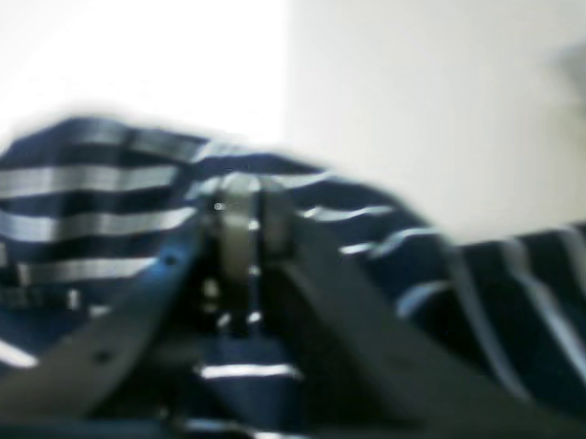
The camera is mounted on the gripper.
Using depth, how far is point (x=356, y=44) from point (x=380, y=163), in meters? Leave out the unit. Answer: 0.090
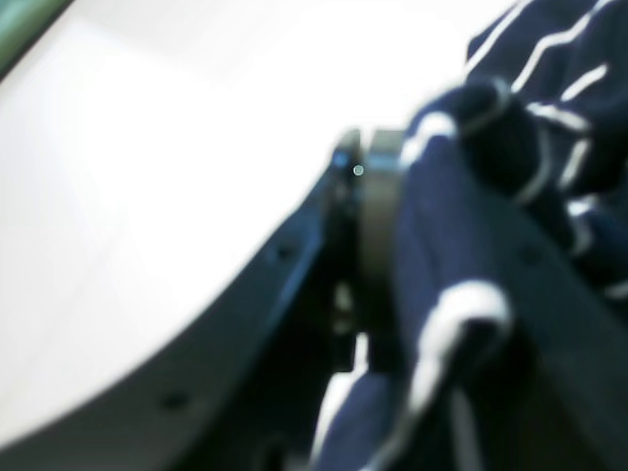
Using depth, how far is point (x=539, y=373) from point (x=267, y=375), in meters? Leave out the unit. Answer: 0.031
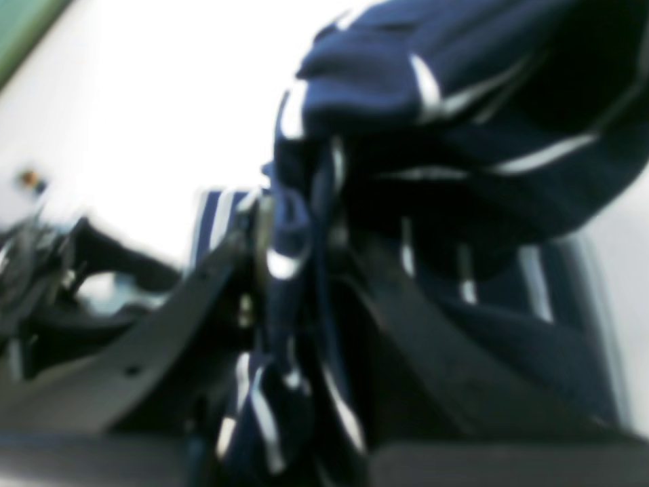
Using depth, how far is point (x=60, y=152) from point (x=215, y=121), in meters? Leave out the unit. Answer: 0.197
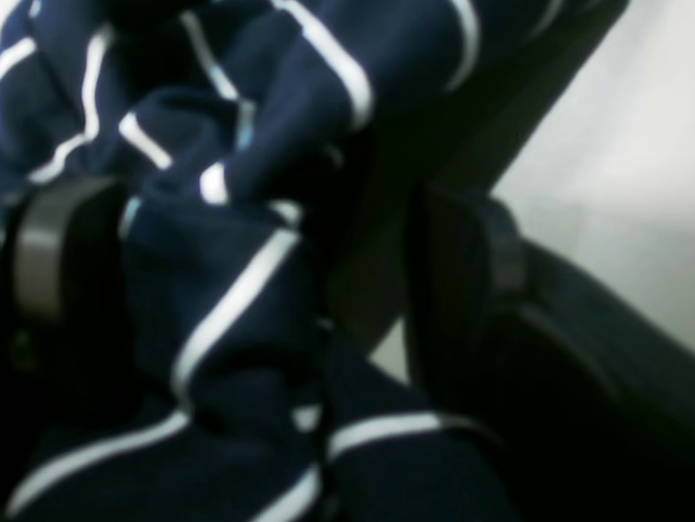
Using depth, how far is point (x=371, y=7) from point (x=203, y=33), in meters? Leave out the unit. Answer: 0.038
